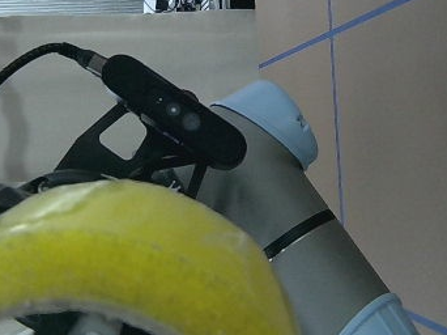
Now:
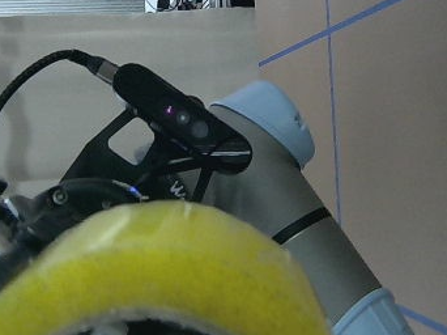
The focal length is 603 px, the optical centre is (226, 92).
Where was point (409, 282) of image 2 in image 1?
[414, 285]
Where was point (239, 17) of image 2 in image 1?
[239, 19]
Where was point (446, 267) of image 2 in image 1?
out of view
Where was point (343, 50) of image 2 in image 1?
[346, 52]
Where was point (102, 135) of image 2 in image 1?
moved
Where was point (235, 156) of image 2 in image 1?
moved
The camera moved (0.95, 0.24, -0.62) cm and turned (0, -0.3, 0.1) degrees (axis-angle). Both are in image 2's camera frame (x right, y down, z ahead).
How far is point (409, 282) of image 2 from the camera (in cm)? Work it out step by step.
In image 1: (414, 285)
Lens distortion: small
Without the rotation = (414, 285) rotated by (0, 0.3, -0.1) degrees = (418, 285)
Shift in x = 418 - 409 = 9 px, too small to triangulate
Depth by eye ≈ 77.3 cm
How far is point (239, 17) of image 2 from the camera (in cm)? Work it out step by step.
In image 1: (239, 19)
Lens distortion: small
Without the rotation = (239, 19) rotated by (0, 0.3, -0.1) degrees = (242, 19)
Shift in x = 242 - 239 = 3 px, too small to triangulate
Depth by eye ≈ 198.7 cm
